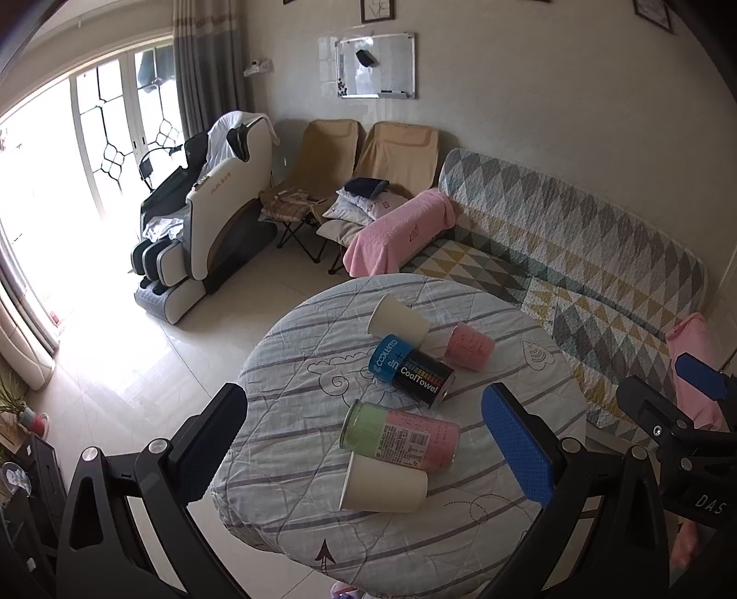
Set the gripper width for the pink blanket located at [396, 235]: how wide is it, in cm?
Maybe 21.3 centimeters.
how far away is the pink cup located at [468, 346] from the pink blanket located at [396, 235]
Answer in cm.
I get 73.1 centimeters.
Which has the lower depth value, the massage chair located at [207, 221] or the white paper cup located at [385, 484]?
Looks like the white paper cup.
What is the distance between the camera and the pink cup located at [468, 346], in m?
0.389 meters, roughly.
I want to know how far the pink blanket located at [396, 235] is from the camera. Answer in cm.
Its depth is about 104.8 centimeters.
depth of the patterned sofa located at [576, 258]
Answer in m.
Maybe 1.017 meters.
